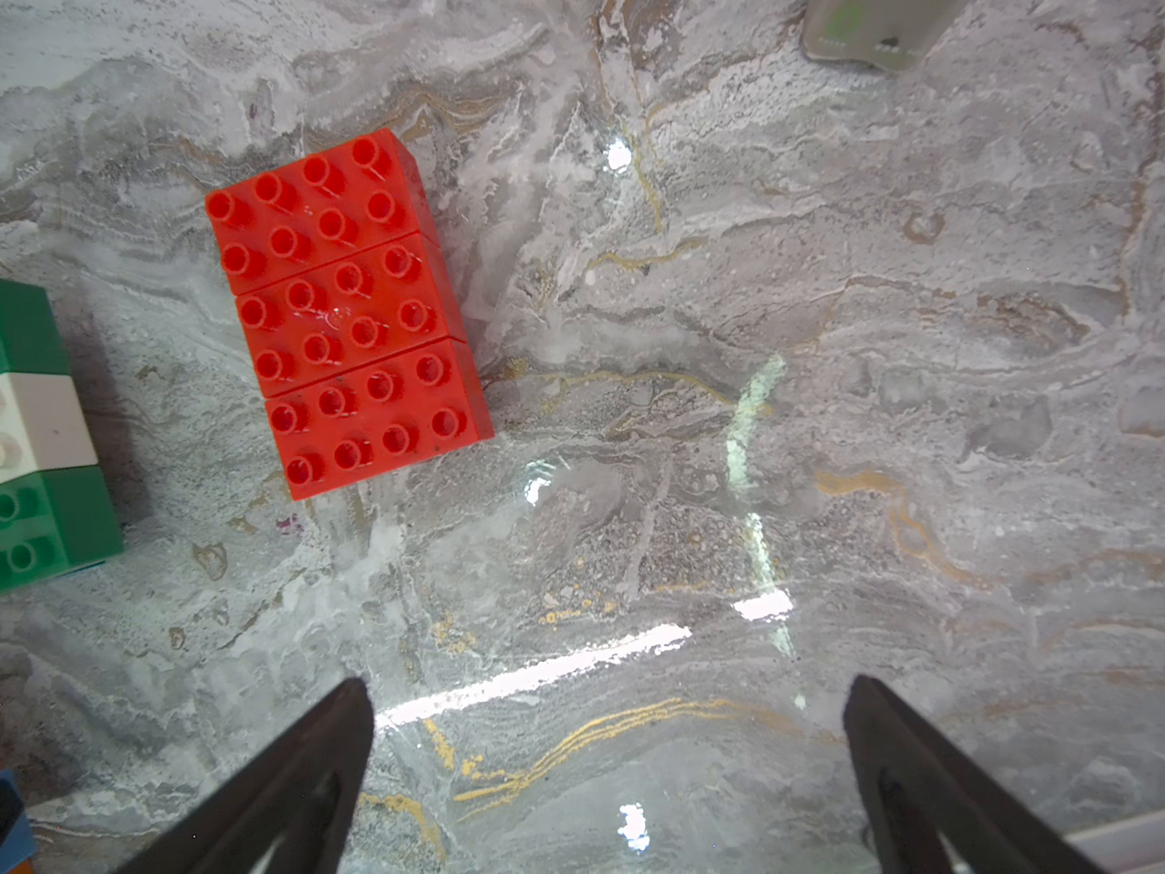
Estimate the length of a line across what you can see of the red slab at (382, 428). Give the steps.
Actual size ≈ 3.2 cm
Edges: (362, 367), (396, 468)
Size in pixels = √((396 − 362)² + (468 − 367)²) = 107 px
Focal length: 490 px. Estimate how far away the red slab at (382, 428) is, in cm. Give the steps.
Depth = focal length × actual size ÷ size in pixels = 490 × 3.2 ÷ 107 = 14.7 cm
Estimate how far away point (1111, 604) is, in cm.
18.3
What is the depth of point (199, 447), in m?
0.198
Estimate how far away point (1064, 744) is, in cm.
18.5
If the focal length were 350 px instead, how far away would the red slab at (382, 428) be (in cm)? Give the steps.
Depth = focal length × actual size ÷ size in pixels = 350 × 3.2 ÷ 107 = 10.5 cm
